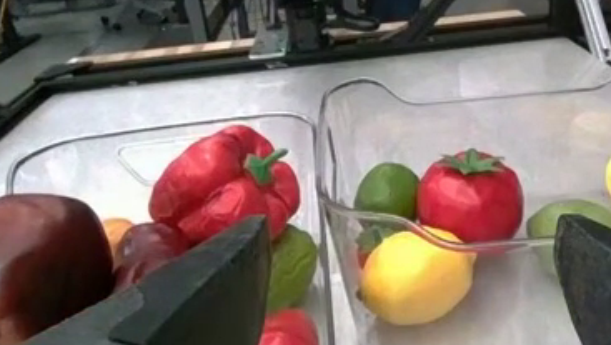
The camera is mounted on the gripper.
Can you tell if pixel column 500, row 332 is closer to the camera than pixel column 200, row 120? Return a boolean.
true
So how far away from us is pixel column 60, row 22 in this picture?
about 16.6 ft
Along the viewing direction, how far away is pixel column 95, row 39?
about 15.4 ft
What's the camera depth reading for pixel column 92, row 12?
about 16.5 ft
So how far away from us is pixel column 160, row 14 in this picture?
about 15.7 ft
